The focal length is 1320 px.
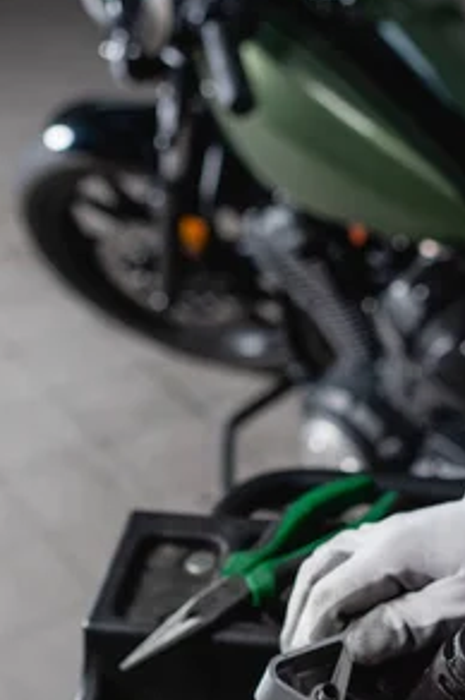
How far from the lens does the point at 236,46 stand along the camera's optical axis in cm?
161

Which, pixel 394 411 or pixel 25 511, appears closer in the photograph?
pixel 394 411

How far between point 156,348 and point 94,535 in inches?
21.6

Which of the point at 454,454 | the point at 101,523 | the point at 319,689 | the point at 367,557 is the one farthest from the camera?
the point at 101,523

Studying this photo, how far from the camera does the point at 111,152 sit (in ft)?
6.94

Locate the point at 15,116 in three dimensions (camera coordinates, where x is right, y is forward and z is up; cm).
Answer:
(-52, 332, 56)

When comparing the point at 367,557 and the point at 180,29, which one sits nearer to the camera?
the point at 367,557

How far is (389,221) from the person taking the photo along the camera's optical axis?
167 centimetres

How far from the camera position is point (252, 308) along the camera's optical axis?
223cm

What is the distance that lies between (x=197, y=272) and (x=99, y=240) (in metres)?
0.32

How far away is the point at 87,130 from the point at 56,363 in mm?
491

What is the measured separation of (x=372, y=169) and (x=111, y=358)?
928mm

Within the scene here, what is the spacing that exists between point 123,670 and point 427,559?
20 cm

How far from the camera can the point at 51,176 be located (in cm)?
221

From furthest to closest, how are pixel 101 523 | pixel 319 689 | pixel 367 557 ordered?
pixel 101 523, pixel 367 557, pixel 319 689

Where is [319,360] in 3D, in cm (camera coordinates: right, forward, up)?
(14, 207, -2)

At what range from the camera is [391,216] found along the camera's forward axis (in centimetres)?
166

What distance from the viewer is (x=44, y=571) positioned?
1.96 metres

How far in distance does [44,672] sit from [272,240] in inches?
26.3

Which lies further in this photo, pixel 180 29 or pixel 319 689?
pixel 180 29

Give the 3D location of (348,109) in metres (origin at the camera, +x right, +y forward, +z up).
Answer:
(0.15, 1.69, 0.30)

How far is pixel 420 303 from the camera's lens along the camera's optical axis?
1.63m

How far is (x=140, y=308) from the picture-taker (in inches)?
96.8
